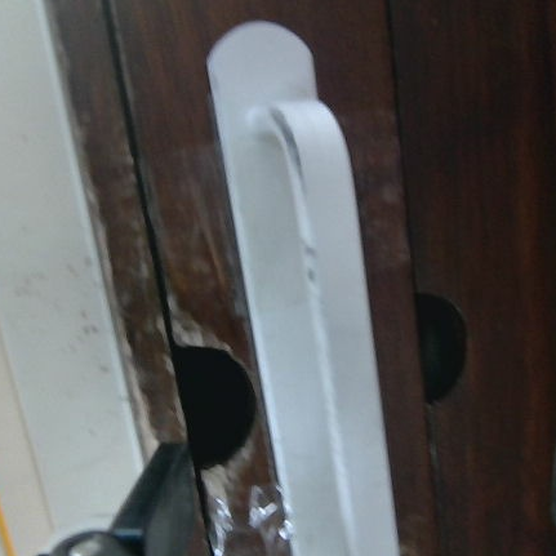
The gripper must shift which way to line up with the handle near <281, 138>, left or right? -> left
